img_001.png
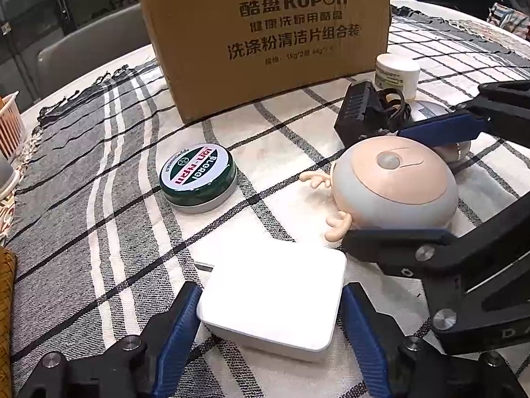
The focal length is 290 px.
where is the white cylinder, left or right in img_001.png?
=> right
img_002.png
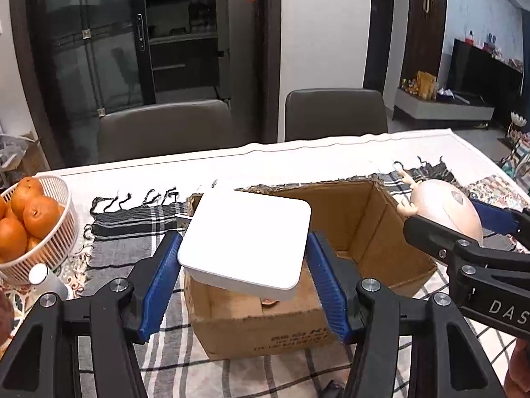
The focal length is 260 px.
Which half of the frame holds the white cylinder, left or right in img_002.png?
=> left
